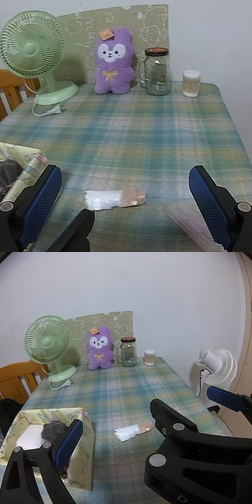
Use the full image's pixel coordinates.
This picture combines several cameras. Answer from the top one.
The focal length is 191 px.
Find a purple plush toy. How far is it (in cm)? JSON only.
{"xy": [113, 62], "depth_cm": 58.3}
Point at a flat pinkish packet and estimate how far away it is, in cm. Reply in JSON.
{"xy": [188, 223], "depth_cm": 23.8}
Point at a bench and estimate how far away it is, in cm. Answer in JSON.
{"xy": [142, 127], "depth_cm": 45.7}
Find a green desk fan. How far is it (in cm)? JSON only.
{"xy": [34, 56], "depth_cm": 49.5}
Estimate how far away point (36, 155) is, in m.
0.255
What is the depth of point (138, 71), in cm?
67.5
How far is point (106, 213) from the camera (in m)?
0.270
